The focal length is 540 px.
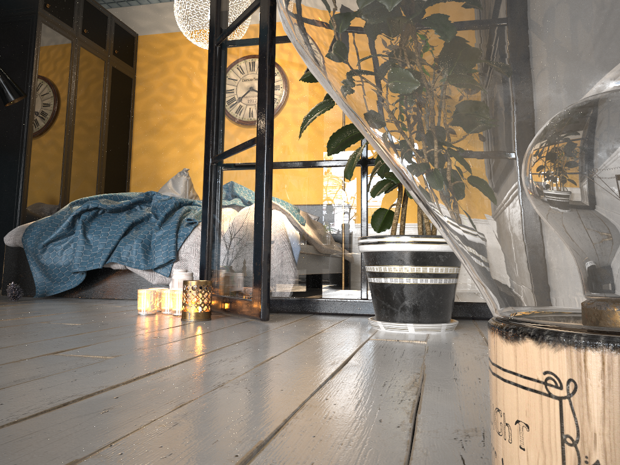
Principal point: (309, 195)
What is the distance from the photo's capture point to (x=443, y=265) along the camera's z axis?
164 cm

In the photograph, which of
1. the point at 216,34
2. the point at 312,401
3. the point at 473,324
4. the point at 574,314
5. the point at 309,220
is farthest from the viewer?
the point at 216,34

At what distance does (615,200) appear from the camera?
225 millimetres

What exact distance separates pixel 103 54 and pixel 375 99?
5358mm

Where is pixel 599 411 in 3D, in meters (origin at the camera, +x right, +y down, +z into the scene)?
(0.13, 0.10, 0.25)

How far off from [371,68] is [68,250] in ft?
10.1

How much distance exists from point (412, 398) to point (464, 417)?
0.36ft

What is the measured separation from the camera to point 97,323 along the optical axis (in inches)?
69.9

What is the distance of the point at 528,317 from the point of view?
0.28 m

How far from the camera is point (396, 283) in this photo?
1.65m

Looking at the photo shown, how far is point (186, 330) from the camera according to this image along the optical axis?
1625 mm

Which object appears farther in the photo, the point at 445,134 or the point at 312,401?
the point at 312,401

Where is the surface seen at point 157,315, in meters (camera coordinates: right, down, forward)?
(-0.60, 0.47, 2.11)

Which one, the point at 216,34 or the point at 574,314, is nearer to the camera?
the point at 574,314

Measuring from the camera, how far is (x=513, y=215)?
10.2 inches

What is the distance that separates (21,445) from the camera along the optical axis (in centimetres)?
57

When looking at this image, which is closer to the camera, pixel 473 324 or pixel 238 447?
pixel 238 447

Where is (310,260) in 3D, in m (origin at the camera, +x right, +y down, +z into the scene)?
(0.00, 0.27, 2.26)

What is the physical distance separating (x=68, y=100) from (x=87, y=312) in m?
2.99

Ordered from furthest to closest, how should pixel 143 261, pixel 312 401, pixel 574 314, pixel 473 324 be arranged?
1. pixel 143 261
2. pixel 473 324
3. pixel 312 401
4. pixel 574 314

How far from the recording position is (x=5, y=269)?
10.5 ft

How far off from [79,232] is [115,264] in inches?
11.6

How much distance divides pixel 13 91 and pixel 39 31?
1.20m
